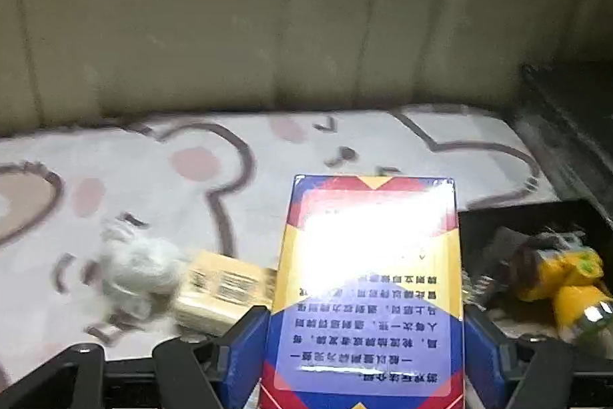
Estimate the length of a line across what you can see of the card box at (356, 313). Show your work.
Physical size ≈ 5.2 cm
Edges: (270, 313), (463, 313)
Apparent size = 463 − 270 = 193 px
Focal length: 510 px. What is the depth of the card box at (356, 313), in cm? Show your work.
Depth = focal length × physical size ÷ apparent size = 510 × 5.2 ÷ 193 = 13.7 cm
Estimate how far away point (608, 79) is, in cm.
56.1
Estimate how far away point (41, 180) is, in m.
0.391
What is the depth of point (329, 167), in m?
0.489
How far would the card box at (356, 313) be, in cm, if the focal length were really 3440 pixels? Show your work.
Depth = focal length × physical size ÷ apparent size = 3440 × 5.2 ÷ 193 = 92.7 cm
